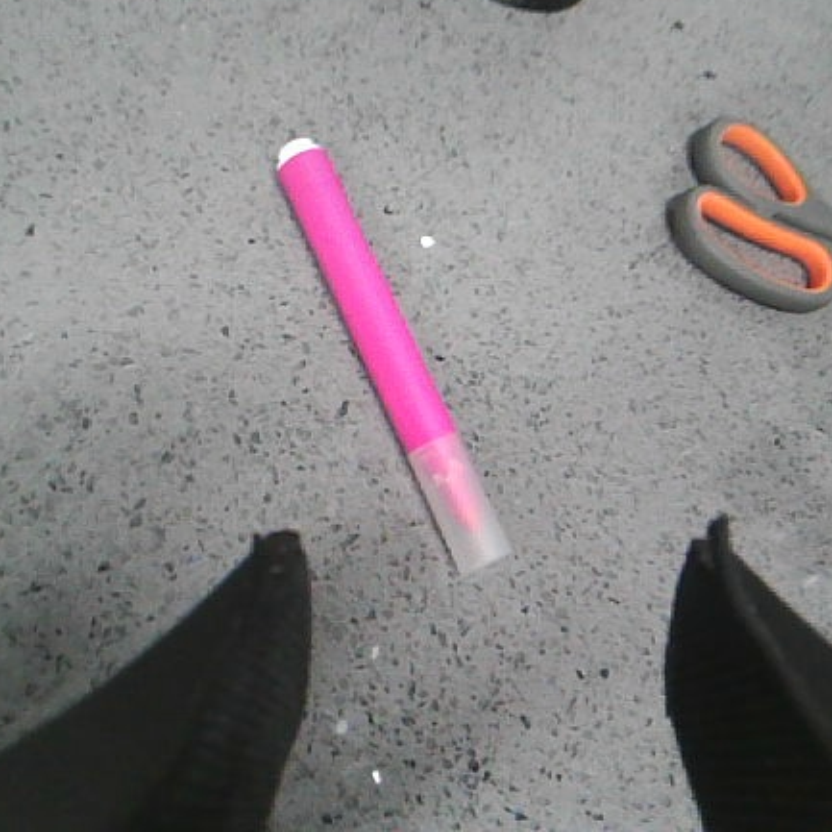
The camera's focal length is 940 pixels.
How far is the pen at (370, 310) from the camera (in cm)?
26.6
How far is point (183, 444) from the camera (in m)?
0.23
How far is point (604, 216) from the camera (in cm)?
33.4
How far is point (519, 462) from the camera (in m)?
0.28
